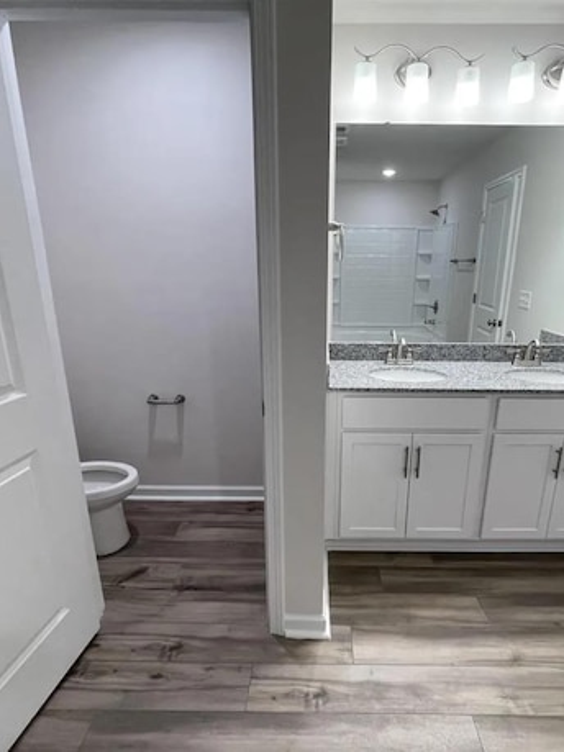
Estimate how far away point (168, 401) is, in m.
2.256
